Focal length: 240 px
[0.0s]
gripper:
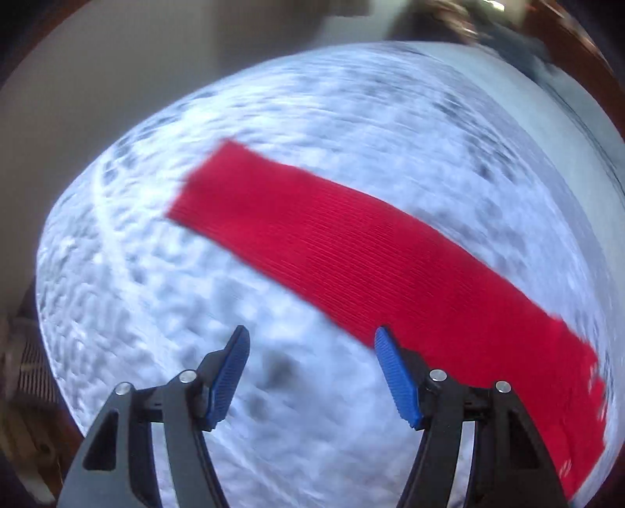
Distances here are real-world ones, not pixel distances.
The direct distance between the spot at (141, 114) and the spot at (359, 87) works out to 293 mm.
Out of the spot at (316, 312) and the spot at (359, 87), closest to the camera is the spot at (316, 312).
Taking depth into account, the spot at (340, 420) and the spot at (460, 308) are 121 mm apart.
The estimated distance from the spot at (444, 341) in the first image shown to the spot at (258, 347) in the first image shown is 130 mm.
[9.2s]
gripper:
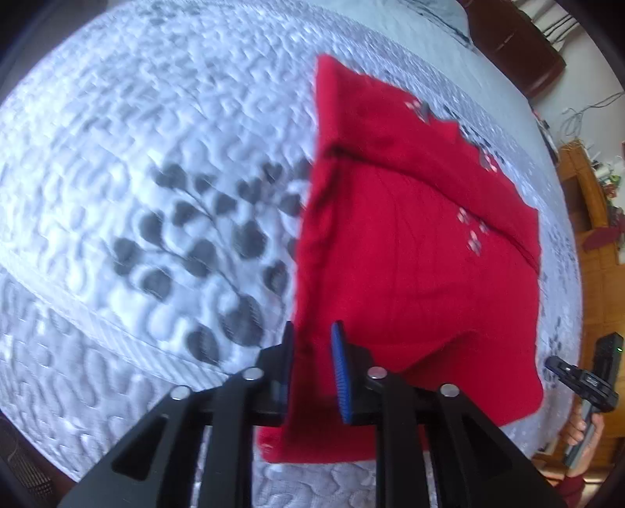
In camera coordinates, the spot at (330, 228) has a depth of 167 mm.
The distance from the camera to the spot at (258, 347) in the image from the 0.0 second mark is 134 mm.
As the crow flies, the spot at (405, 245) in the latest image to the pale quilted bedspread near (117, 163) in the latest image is 235 mm.
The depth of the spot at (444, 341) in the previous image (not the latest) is 149 mm.
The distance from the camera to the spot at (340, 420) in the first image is 125 mm.
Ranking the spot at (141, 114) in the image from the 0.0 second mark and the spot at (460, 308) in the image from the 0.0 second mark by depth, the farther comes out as the spot at (141, 114) in the image from the 0.0 second mark.
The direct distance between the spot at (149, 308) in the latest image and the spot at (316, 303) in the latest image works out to 104 mm.
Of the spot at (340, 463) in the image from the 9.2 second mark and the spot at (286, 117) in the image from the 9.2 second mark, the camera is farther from the spot at (286, 117) in the image from the 9.2 second mark.
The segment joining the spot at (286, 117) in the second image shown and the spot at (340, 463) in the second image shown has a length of 288 mm.
